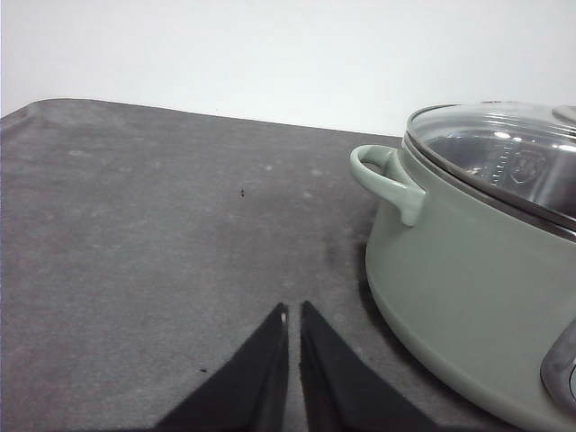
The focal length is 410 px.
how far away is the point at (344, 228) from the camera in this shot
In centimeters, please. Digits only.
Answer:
44.1
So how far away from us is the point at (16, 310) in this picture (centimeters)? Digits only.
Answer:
28.3
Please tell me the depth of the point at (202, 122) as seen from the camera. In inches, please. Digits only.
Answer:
27.0
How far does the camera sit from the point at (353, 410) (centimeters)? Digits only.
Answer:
7.3
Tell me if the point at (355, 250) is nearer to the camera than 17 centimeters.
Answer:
no
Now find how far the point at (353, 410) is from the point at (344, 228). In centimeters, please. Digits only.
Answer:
37.0
